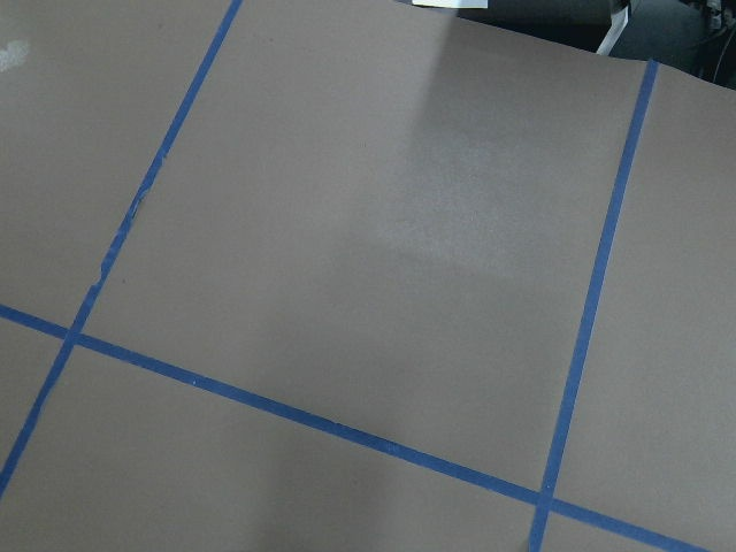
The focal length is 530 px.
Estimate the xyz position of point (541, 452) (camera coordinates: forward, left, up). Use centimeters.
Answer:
(41.2, -13.3, -13.8)

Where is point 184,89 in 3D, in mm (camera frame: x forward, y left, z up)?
(503, 175, 175)

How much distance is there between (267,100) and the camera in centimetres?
49.7

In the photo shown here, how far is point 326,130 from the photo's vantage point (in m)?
0.49

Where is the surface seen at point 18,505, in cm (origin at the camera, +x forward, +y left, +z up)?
(41.0, 27.2, -17.9)

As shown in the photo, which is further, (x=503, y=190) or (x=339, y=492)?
(x=503, y=190)

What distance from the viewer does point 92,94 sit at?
50.4 centimetres

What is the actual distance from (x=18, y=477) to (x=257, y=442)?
0.619 feet

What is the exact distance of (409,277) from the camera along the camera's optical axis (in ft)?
1.48

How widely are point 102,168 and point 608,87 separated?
0.47m

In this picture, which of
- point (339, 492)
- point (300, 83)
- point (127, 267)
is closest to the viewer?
point (339, 492)

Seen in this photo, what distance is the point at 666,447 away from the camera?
41.1 cm

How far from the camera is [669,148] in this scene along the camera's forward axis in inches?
18.63

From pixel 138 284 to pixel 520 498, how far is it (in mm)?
355

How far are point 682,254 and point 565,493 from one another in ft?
0.73

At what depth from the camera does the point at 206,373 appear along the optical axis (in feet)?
1.42

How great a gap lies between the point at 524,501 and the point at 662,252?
0.776ft

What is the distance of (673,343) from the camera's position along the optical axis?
1.414 ft

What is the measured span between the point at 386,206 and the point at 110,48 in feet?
1.03

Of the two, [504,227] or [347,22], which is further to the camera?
[347,22]

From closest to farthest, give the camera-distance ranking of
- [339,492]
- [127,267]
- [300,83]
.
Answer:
[339,492]
[127,267]
[300,83]

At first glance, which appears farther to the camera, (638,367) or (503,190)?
(503,190)

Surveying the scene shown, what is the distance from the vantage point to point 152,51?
1.689 feet
